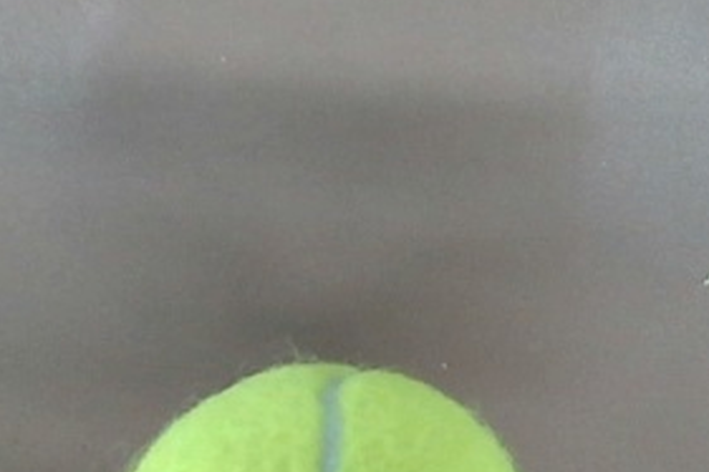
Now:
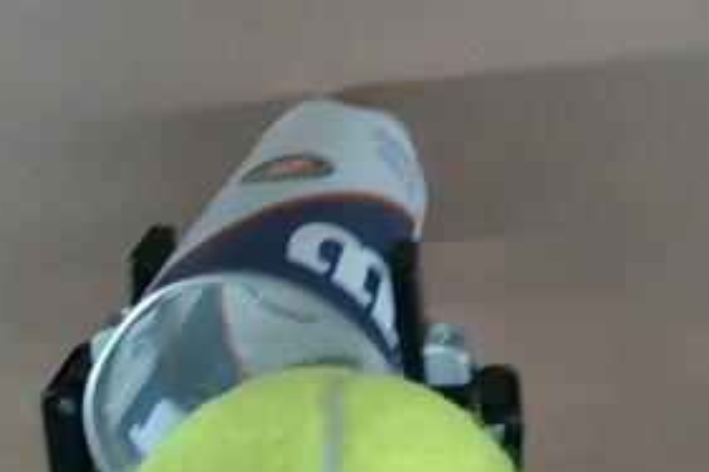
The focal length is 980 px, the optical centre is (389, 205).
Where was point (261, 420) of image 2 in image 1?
moved
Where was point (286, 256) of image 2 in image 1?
out of view
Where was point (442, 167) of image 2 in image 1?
out of view
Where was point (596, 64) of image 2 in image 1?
out of view
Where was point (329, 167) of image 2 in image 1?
out of view
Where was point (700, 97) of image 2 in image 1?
out of view
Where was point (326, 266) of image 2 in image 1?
out of view
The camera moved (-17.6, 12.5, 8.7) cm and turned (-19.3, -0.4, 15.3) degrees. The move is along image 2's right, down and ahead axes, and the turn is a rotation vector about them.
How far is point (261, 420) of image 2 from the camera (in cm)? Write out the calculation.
Match in image 1: it moved, so can't triangulate
Depth by eye ~ 14.0 cm
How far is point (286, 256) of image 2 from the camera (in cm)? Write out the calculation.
Match in image 1: out of view, so can't triangulate
Depth by eye ~ 23.9 cm
